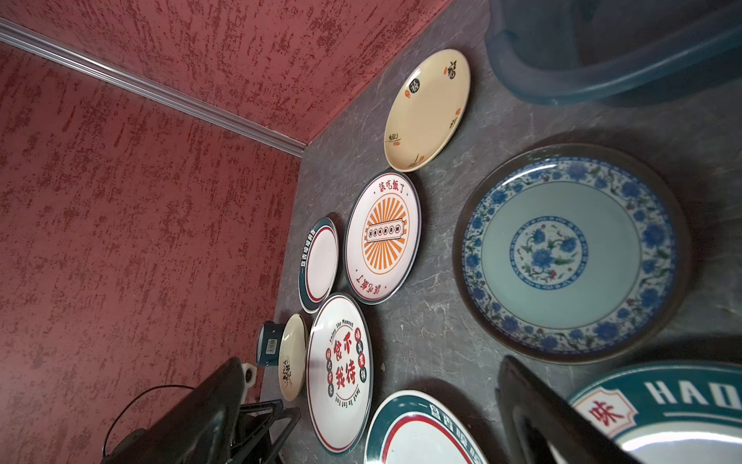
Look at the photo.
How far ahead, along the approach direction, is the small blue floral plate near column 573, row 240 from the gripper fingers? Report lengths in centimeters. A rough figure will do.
10
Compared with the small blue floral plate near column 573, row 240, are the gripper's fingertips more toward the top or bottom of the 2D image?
bottom
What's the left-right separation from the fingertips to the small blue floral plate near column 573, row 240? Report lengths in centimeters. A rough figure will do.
right by 15
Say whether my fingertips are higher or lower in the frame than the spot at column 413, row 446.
higher
